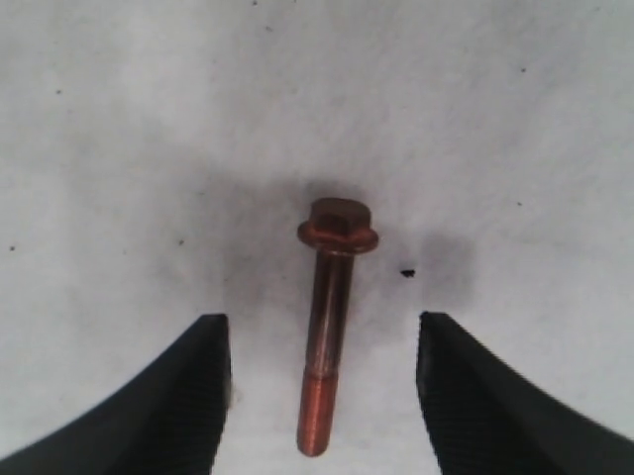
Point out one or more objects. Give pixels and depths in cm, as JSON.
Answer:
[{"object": "copper bolt", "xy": [333, 308], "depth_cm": 13.3}]

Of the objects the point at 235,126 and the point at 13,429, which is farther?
the point at 13,429

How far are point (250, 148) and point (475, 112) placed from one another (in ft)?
0.20

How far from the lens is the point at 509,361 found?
150 mm

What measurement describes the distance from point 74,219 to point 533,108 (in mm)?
124

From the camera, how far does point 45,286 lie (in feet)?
0.44

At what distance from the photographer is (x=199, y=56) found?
4.77 inches

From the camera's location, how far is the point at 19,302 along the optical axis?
5.36 inches

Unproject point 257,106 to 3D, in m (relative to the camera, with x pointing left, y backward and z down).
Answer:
(0.016, -0.125, -0.028)

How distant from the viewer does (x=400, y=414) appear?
0.15 meters

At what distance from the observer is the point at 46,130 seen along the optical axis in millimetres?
124

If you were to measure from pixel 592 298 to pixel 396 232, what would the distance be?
0.06m

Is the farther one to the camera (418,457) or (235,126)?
(418,457)

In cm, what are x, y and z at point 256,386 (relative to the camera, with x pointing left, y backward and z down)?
(1.9, -14.8, 5.1)

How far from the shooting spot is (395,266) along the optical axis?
140 mm

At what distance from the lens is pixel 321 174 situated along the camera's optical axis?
0.13 metres
